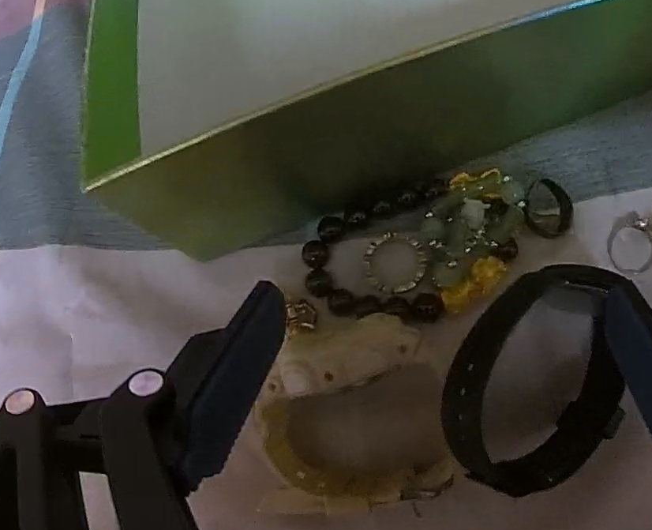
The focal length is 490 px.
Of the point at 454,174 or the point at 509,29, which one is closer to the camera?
the point at 509,29

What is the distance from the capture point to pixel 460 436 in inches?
4.63

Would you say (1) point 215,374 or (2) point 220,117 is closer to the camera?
(1) point 215,374

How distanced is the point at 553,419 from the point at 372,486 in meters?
0.061

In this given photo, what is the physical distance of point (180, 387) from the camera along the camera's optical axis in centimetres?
8.7

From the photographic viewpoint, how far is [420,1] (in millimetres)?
188

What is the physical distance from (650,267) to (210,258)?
159mm

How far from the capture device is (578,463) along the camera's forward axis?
117mm

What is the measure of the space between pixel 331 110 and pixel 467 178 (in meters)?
0.066

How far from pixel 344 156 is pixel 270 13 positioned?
114 millimetres

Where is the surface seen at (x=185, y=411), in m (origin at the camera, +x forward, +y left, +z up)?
(0.082, 0.026, -0.026)

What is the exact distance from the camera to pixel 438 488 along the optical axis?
5.22 inches

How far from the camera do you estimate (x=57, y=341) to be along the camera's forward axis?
0.629 ft

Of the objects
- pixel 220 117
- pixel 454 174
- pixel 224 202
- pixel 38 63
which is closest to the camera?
pixel 224 202

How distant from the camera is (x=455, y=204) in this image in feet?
0.511

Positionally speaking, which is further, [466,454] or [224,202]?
[224,202]

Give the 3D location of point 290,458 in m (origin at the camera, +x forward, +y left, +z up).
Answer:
(0.153, 0.015, -0.065)

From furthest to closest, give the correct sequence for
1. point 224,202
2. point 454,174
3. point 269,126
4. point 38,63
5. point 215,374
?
1. point 38,63
2. point 454,174
3. point 224,202
4. point 269,126
5. point 215,374

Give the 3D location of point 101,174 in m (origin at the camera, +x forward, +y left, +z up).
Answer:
(0.125, 0.064, 0.022)

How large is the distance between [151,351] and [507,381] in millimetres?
128

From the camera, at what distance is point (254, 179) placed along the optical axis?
0.135 metres

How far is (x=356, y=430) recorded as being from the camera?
0.155m

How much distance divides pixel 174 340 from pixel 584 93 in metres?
0.174
